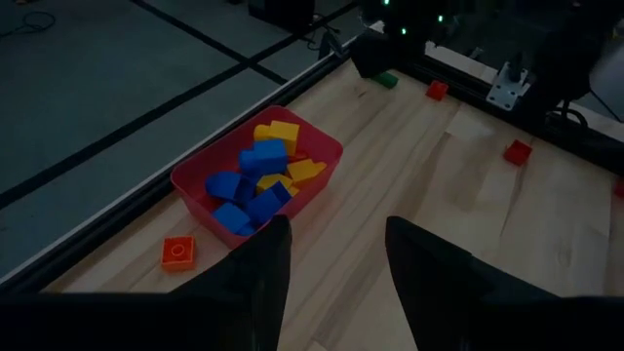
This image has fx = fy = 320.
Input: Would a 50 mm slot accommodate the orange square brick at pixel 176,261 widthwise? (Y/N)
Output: Y.
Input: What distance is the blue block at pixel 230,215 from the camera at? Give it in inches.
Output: 14.3 in.
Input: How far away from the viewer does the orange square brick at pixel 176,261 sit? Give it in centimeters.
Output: 33.3 cm.
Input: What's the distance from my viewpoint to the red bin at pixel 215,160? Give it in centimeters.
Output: 39.8 cm.
